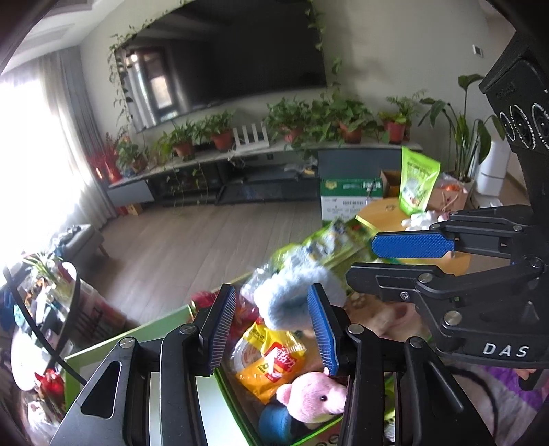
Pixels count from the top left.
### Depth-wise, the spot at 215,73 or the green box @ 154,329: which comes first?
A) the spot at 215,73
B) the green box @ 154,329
B

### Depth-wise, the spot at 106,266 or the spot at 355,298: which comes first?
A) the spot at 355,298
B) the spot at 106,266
A

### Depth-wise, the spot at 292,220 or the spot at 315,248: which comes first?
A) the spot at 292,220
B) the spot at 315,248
B

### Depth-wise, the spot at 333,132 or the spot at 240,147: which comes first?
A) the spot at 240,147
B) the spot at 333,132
B

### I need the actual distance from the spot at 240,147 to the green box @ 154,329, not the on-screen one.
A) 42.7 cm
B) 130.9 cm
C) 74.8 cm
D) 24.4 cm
B

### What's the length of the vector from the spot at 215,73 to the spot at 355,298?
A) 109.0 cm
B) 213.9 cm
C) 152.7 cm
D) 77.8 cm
C

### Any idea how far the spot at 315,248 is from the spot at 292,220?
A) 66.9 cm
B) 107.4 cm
B

